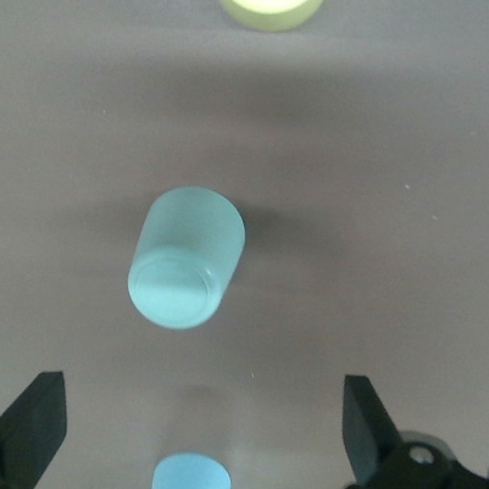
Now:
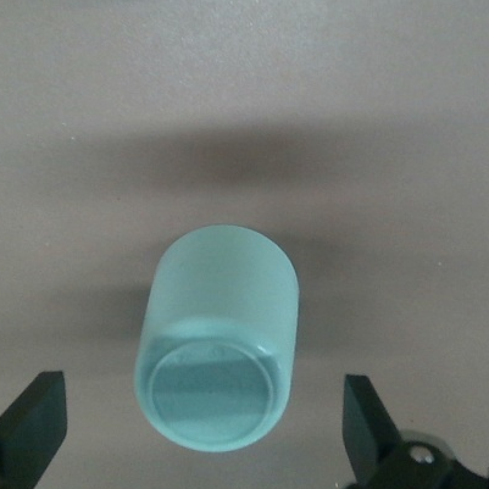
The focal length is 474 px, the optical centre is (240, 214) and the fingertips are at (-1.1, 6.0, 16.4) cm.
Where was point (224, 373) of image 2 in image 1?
[183, 282]
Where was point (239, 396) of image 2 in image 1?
[190, 296]
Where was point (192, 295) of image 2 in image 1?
[170, 233]
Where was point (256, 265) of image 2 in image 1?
[216, 221]
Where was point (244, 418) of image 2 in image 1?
[190, 310]
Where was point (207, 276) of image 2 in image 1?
[182, 222]
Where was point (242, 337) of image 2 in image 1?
[197, 263]
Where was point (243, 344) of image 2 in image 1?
[197, 267]
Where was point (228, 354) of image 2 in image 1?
[186, 271]
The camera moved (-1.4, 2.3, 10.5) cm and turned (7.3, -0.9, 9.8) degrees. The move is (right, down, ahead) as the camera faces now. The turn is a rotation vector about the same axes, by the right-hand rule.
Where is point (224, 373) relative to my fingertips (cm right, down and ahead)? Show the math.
Match in image 1: (183, 282)
Lens distortion: small, but there's too little parallax to triangulate reliably
Depth by eye ≈ 16.4 cm
Right of the camera = (x - centre x) * depth / focal length = (224 - 240) * 16.4 / 474 = -0.6 cm
Down from the camera = (y - centre y) * depth / focal length = (373 - 214) * 16.4 / 474 = 5.5 cm
From the fingertips = (right, down, depth) - fingertips = (-0.6, 5.5, 16.4) - (-1.1, 6.0, 16.4) = (0.5, -0.5, 0.0) cm
If I closed now, would that point be between the fingertips? yes
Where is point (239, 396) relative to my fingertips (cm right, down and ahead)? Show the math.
Match in image 1: (190, 296)
Lens distortion: small, but there's too little parallax to triangulate reliably
Depth by eye ≈ 16.6 cm
Right of the camera = (x - centre x) * depth / focal length = (239 - 240) * 16.6 / 474 = 0.0 cm
Down from the camera = (y - centre y) * depth / focal length = (396 - 214) * 16.6 / 474 = 6.4 cm
From the fingertips = (right, down, depth) - fingertips = (0.0, 6.4, 16.6) - (-1.1, 6.0, 16.4) = (1.1, 0.4, 0.2) cm
If I closed now, would that point be between the fingertips? yes
